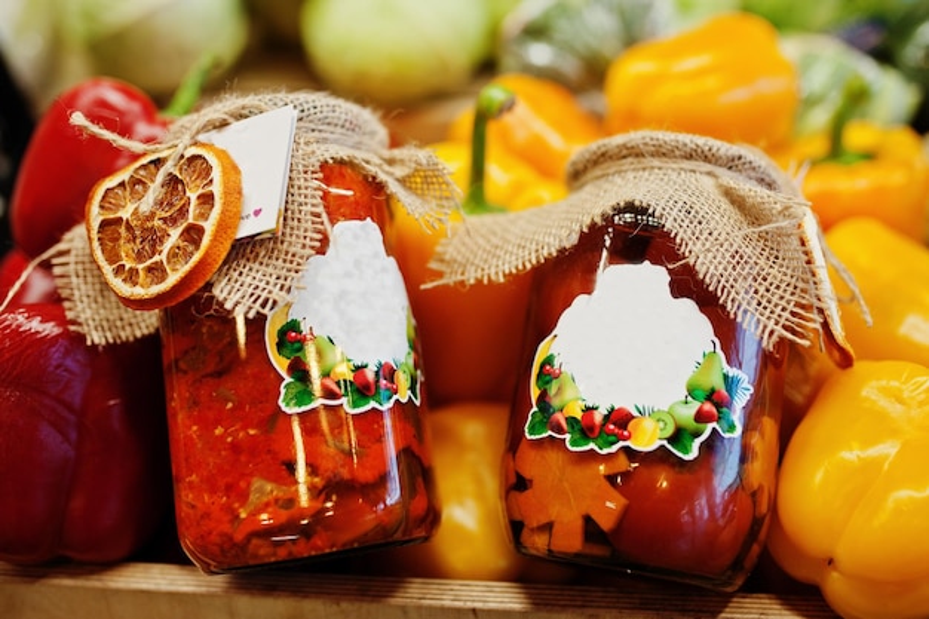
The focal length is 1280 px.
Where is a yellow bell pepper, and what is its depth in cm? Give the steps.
Location: (478, 308)
Opposite edges: (457, 400), (493, 85)
Span in the image = sqrt((493 - 457)**2 + (400 - 85)**2) = 317 px
Real span ~ 12.3 cm
Distance = focal length * real span / span in the image = 1280 * 12.3 / 317 = 49.7 cm
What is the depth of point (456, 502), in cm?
46.3
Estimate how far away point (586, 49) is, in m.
0.693
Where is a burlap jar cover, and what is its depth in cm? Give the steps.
Location: (699, 220)
Opposite edges: (459, 226), (845, 270)
Span in the image = sqrt((845 - 459)**2 + (270 - 226)**2) = 388 px
Real span ~ 12.7 cm
Distance = focal length * real span / span in the image = 1280 * 12.7 / 388 = 41.9 cm
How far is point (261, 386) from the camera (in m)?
0.395
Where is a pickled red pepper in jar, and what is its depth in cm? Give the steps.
Location: (300, 352)
Opposite edges: (282, 561), (322, 94)
Span in the image = sqrt((322 - 282)**2 + (561 - 94)**2) = 469 px
Real span ~ 14.6 cm
Distance = focal length * real span / span in the image = 1280 * 14.6 / 469 = 39.8 cm
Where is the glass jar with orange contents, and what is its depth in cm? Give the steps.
Location: (653, 355)
Opposite edges: (631, 569), (680, 137)
Span in the image = sqrt((680 - 631)**2 + (569 - 137)**2) = 435 px
Real span ~ 13.6 cm
Distance = focal length * real span / span in the image = 1280 * 13.6 / 435 = 40.0 cm
